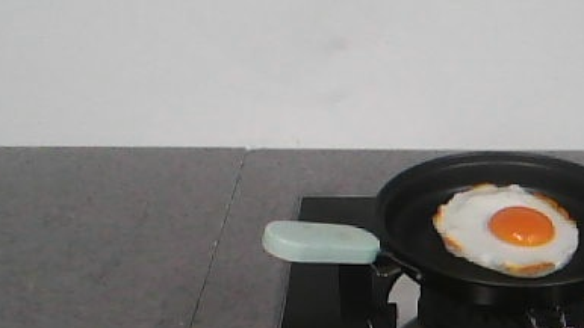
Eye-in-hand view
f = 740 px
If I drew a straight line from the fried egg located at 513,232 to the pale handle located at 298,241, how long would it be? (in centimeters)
Between the fried egg located at 513,232 and the pale handle located at 298,241, the distance is 14.4 cm.

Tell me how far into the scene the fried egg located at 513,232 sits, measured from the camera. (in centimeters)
From where the picture was taken, the fried egg located at 513,232 is about 44.8 cm away.

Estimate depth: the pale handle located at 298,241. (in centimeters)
From the lens, the pale handle located at 298,241 is about 36.7 cm away.

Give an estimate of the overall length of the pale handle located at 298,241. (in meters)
The longest side of the pale handle located at 298,241 is approximately 0.061 m.

